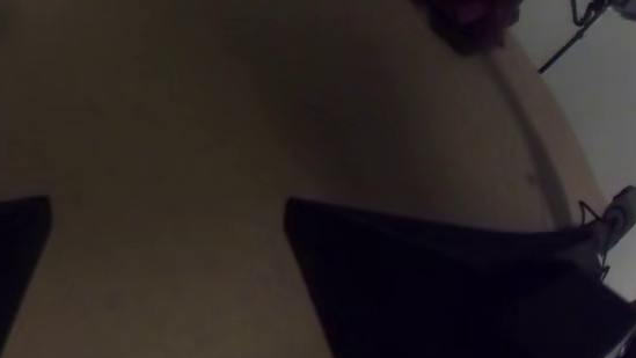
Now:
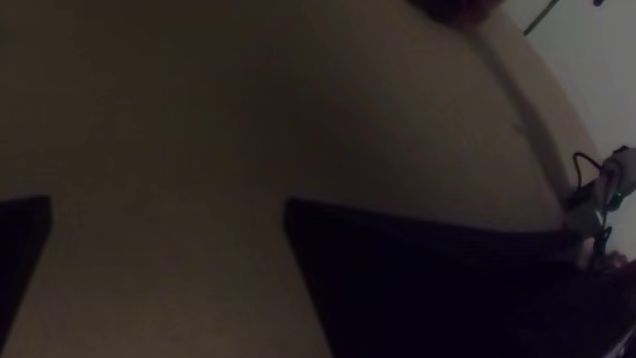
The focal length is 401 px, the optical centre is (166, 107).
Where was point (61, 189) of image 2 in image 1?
[80, 190]
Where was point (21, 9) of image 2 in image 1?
[46, 5]
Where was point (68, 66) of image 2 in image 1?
[93, 66]
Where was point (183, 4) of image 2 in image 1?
[209, 13]
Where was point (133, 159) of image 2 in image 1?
[155, 165]
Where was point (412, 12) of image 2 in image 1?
[429, 38]
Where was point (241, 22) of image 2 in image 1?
[266, 36]
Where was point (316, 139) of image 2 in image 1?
[335, 157]
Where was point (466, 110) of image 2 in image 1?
[476, 138]
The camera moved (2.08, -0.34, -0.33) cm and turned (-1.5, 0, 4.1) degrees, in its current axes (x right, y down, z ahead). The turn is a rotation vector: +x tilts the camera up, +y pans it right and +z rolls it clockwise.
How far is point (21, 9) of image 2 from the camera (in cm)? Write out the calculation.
Same point in image 1: (46, 5)
Lens distortion: too large to triangulate
Depth by eye: about 38.8 cm
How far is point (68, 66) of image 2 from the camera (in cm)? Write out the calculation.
Same point in image 1: (93, 66)
Lens distortion: small
Without the rotation = (93, 66) rotated by (1.5, 0, -4.1) degrees = (90, 61)
Parallax in x = 90 - 68 = 22 px
Pixels from centre = 90 - 166 = -76 px
Depth = (focal length * move right - pixels from centre * move ahead) / parallax = (401 * 2.08 - (-76) * (-0.33)) / 22 = (834.08 - 25.08) / 22 = 809 / 22 = 36.8 cm
